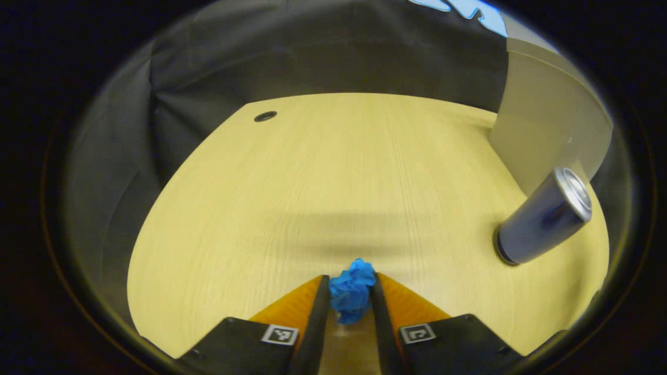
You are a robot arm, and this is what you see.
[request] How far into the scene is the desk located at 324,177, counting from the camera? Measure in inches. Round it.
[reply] 9 inches
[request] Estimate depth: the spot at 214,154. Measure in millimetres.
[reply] 305 millimetres
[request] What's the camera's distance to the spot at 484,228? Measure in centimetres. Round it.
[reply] 16 centimetres
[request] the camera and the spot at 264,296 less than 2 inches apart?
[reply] No
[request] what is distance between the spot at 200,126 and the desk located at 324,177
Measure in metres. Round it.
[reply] 0.69 metres
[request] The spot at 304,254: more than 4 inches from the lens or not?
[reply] Yes
